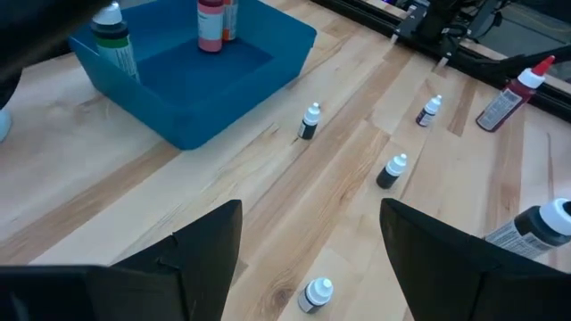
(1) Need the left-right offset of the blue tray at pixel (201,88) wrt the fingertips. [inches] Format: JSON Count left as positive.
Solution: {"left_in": 5.0}
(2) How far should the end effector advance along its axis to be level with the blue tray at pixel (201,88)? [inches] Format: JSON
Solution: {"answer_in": 11.8}
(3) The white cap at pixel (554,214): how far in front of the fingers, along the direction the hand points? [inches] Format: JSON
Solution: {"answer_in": 4.3}
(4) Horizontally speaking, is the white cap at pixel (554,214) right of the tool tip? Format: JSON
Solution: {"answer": true}
